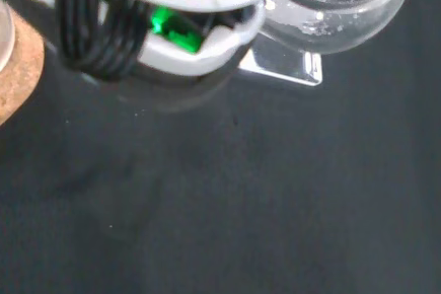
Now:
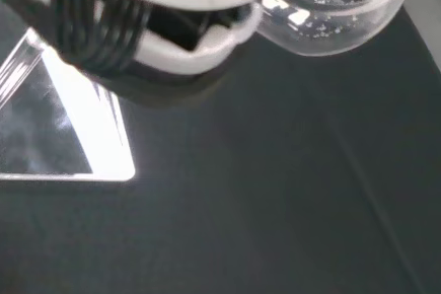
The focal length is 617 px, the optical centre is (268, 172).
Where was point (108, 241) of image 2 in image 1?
[287, 142]
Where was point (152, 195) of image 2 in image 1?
[332, 105]
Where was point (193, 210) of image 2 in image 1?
[365, 128]
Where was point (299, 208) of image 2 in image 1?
out of view
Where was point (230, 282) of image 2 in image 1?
[387, 207]
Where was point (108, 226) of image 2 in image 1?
[289, 127]
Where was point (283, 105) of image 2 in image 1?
out of view
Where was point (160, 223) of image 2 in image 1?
[334, 135]
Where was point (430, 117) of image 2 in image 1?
out of view
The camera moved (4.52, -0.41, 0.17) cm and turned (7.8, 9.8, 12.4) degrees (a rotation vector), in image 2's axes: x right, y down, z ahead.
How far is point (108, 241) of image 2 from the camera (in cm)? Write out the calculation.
Match in image 1: (287, 142)
Lens distortion: small
Corrected for the turn = (287, 142) rotated by (-7.8, -9.8, -12.4) degrees = (184, 234)
Parallax in x = 184 - 108 = 76 px
Pixels from centre = 184 - 268 = -84 px
Depth = (focal length × move right - pixels from centre × move ahead) / parallax = (617 × 4.52 - (-84) × 0.17) / 76 = (2788.84 - (-14.28)) / 76 = 2803.12 / 76 = 36.9 cm
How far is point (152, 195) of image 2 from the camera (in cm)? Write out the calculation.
Match in image 1: (332, 105)
Lens distortion: small
Corrected for the turn = (332, 105) rotated by (-7.8, -9.8, -12.4) degrees = (220, 188)
Parallax in x = 220 - 152 = 68 px
Pixels from centre = 220 - 268 = -48 px
Depth = (focal length × move right - pixels from centre × move ahead) / parallax = (617 × 4.52 - (-48) × 0.17) / 68 = (2788.84 - (-8.16)) / 68 = 2797 / 68 = 41.1 cm
